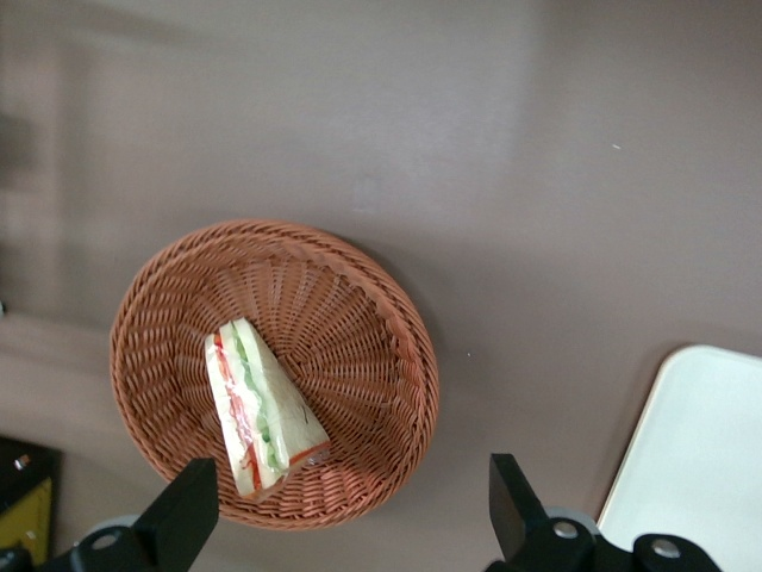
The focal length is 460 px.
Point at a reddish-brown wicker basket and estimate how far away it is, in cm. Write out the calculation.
Position in the image: (357, 310)
Edge pixels: (134, 281), (417, 464)
Size in pixels = sqrt((417 - 134)^2 + (464 - 281)^2) = 337 px
Real size ≈ 29.3 cm
Depth = focal length * real size / size in pixels = 460 * 29.3 / 337 = 40.0 cm
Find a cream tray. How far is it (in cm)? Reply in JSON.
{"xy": [701, 453], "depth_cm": 44.4}
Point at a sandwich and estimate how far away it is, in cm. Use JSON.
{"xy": [256, 404], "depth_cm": 37.4}
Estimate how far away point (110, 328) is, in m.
0.466
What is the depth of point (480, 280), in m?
0.427
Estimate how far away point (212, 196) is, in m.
0.428
